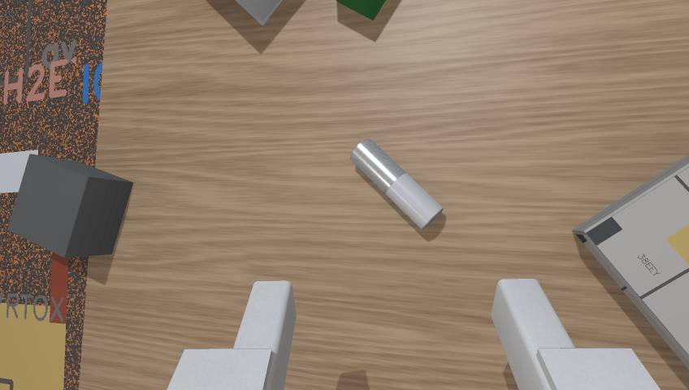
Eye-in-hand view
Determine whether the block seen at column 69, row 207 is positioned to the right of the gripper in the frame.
no

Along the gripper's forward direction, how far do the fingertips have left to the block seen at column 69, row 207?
9.0 centimetres

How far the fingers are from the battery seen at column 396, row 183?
6.9 centimetres

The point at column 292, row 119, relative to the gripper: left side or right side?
left

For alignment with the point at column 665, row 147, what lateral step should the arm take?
right 11.6 centimetres

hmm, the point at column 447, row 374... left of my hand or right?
right

